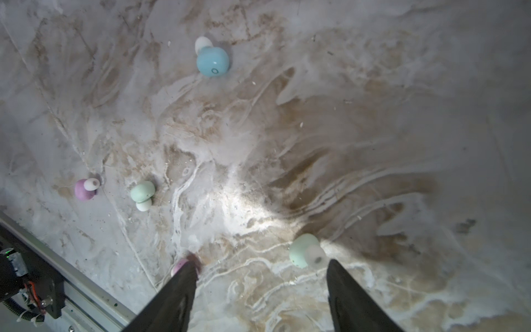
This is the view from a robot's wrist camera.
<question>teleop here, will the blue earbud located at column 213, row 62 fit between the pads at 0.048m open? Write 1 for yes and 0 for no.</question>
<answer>1</answer>
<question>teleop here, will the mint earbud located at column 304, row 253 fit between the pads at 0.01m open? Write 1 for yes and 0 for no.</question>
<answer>0</answer>
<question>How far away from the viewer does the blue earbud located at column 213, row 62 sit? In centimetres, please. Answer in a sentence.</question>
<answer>In camera coordinates, the blue earbud located at column 213, row 62 has a depth of 11.6cm.</answer>
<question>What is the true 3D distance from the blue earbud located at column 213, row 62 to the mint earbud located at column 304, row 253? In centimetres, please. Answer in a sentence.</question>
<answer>The blue earbud located at column 213, row 62 and the mint earbud located at column 304, row 253 sit about 12.4cm from each other.</answer>
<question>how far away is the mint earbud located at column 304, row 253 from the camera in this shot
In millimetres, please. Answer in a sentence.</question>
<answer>From the lens, the mint earbud located at column 304, row 253 is about 114mm away.</answer>
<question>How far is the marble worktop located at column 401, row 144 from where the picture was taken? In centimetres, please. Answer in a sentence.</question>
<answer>The marble worktop located at column 401, row 144 has a depth from the camera of 9.7cm.</answer>
